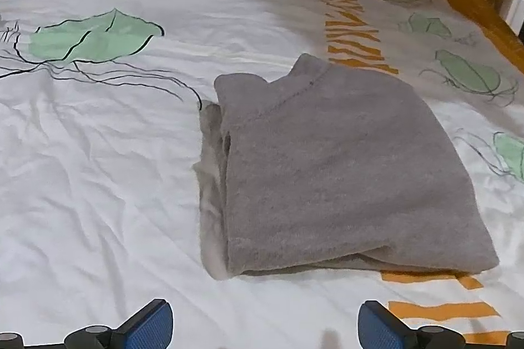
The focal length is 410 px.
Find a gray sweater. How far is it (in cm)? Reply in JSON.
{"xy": [338, 171], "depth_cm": 30.2}
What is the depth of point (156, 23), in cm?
61.2
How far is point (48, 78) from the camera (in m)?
0.435
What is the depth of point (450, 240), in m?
0.286
